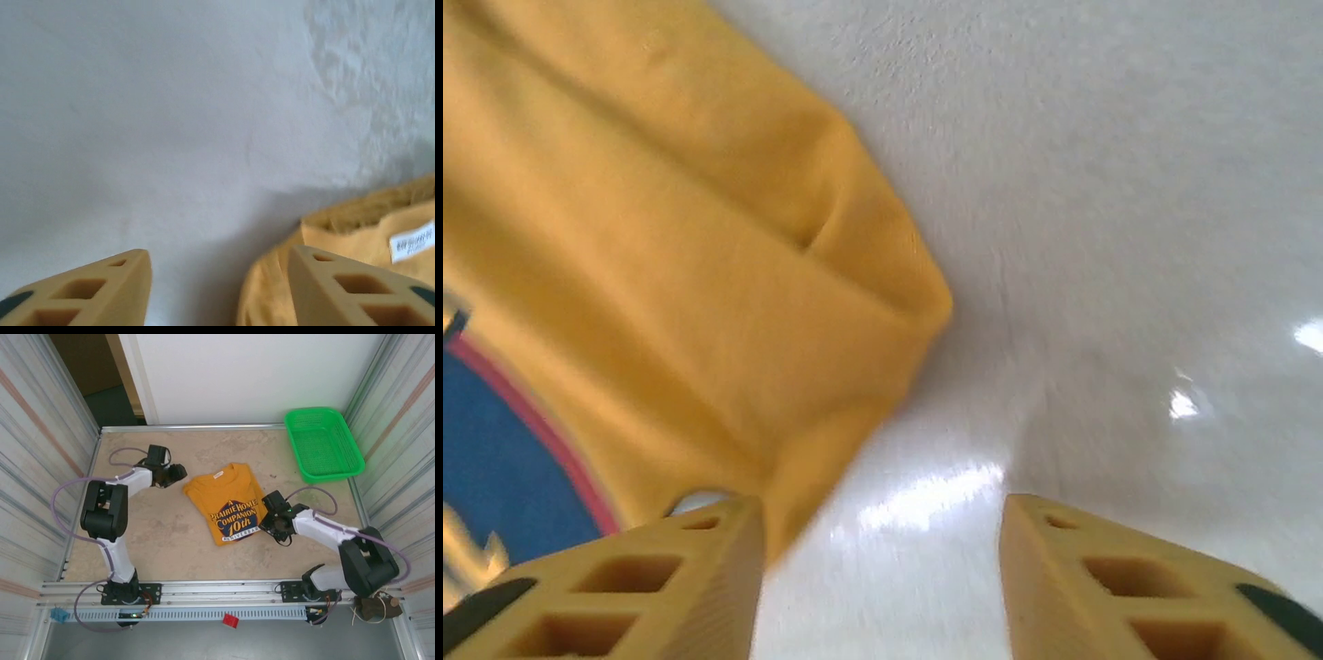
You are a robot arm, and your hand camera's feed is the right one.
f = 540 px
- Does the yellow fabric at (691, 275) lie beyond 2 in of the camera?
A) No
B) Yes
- B
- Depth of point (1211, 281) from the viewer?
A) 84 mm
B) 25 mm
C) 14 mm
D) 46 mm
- A
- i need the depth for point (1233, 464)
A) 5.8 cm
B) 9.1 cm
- B
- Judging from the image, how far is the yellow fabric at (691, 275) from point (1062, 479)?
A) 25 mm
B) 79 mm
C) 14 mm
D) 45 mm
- B
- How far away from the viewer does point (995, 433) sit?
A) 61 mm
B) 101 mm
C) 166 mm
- B
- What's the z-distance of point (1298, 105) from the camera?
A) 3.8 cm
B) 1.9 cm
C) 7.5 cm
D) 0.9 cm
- C
